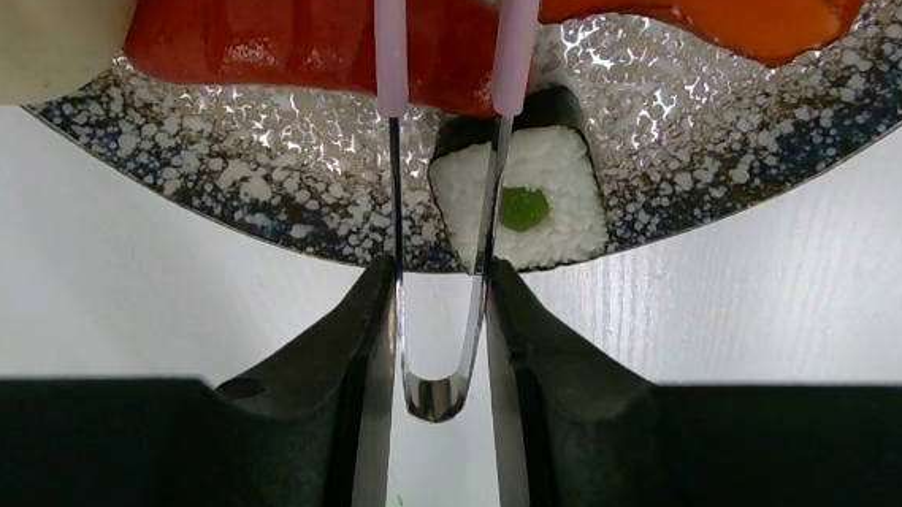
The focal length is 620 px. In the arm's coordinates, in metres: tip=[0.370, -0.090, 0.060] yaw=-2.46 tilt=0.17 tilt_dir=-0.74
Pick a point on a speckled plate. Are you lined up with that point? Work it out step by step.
Speckled plate: at (701, 135)
Where the gripper would land: (450, 223)
Error right in the picture: about 0.068 m
Error up in the picture: about 0.016 m
Picture right, in the arm's axes = (cos(yaw), sin(yaw)) = (cos(-2.46), sin(-2.46)) = (-0.777, -0.630)
Picture up, in the arm's axes = (-sin(yaw), cos(yaw)) = (0.630, -0.777)
Move = error right * picture right + error up * picture up = 0.068 * (-0.777, -0.630) + 0.016 * (0.630, -0.777) = (-0.043, -0.055) m
Target = tip + move = (0.370, -0.090) + (-0.043, -0.055) = (0.327, -0.145) m
Distance to move = sqrt((-0.043)^2 + (-0.055)^2) = 0.070 m
Lined up (within 0.02 m)? 0.070 >= 0.02, so no
